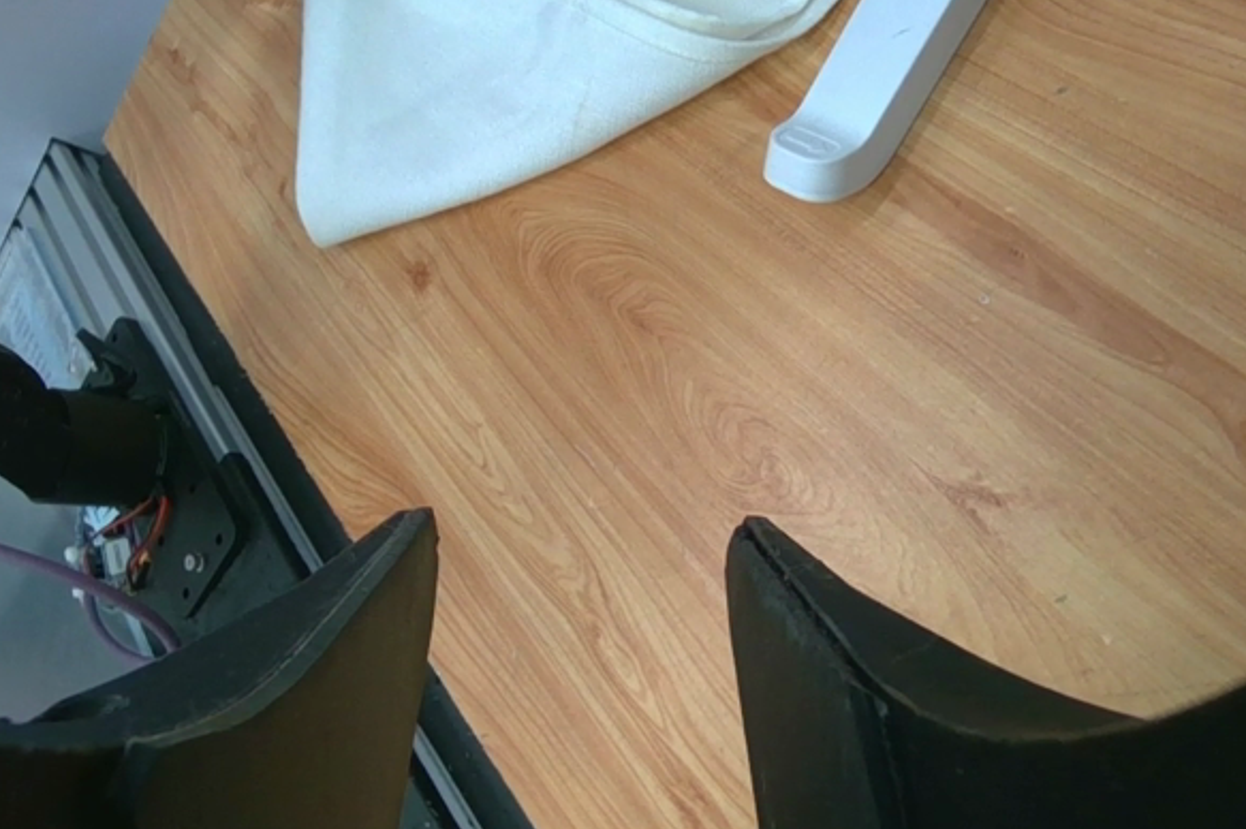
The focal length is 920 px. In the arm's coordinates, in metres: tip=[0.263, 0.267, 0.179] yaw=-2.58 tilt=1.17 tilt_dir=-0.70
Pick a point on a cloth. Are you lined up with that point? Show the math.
Cloth: at (507, 30)
Going straight down, the gripper lands at: (898, 561)
Offset right in the picture ≈ -0.152 m
Offset up in the picture ≈ 0.234 m
Picture right, in the arm's axes = (cos(yaw), sin(yaw)) = (cos(-2.58), sin(-2.58)) = (-0.846, -0.533)
Picture up, in the arm's axes = (-sin(yaw), cos(yaw)) = (0.533, -0.846)
Move = offset right * picture right + offset up * picture up = -0.152 * (-0.846, -0.533) + 0.234 * (0.533, -0.846) = (0.253, -0.117) m
Target = tip + move = (0.263, 0.267) + (0.253, -0.117) = (0.516, 0.150) m
Length of the move = sqrt(0.253^2 + (-0.117)^2) = 0.279 m
Lined up (within 0.02 m)? 0.279 >= 0.02, so no
